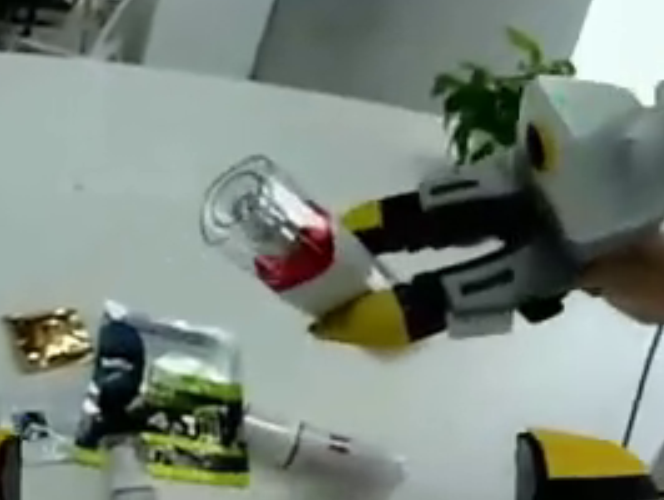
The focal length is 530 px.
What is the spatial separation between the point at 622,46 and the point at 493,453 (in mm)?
2434

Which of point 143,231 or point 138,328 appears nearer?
point 138,328

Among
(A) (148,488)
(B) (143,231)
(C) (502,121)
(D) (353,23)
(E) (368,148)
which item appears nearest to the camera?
(A) (148,488)

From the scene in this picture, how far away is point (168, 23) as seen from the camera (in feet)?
8.588

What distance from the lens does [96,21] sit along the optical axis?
9.627ft

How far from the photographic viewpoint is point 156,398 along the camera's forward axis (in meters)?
0.357

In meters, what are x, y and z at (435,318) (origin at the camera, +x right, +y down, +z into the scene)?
(0.049, 0.032, 0.244)

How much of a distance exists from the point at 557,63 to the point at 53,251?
110.5cm

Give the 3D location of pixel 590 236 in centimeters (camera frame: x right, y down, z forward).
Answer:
(11.1, -0.4, 20.8)

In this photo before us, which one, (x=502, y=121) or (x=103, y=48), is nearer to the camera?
(x=502, y=121)

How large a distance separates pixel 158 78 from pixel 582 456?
1.129m

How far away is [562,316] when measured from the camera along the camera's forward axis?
73.8cm

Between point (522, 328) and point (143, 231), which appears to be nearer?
point (143, 231)

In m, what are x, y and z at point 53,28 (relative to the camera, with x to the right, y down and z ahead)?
(-1.725, -1.367, 2.769)

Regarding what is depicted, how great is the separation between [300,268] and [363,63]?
3.239 m

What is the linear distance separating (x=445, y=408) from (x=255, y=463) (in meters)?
0.201

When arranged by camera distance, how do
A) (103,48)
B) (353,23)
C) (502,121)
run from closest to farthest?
(502,121), (103,48), (353,23)

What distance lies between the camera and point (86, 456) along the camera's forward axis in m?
0.295

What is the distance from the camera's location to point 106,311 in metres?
0.407

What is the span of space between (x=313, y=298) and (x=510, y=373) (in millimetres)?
391

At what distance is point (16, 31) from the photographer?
2649 mm

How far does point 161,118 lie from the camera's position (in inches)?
33.40

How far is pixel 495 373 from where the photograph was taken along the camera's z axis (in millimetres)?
550
